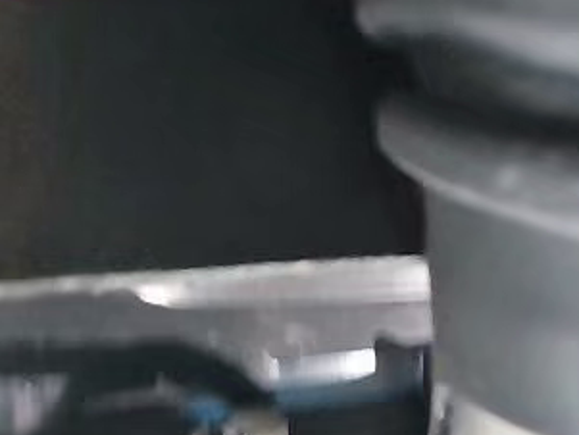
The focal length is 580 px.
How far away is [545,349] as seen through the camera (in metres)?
0.059

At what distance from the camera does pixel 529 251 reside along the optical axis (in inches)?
2.21

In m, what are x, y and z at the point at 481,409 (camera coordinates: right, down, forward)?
(0.024, 0.023, 0.068)

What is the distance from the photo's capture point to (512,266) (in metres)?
0.059

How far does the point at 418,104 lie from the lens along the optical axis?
6.2cm

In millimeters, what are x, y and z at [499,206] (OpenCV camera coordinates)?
(20, -1, 54)

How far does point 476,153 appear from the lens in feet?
0.177

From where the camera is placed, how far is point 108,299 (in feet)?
0.482

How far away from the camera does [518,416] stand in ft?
0.208

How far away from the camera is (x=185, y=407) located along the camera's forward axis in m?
0.141

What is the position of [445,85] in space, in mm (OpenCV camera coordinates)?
(16, -14, 60)

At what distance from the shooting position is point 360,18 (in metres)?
0.067
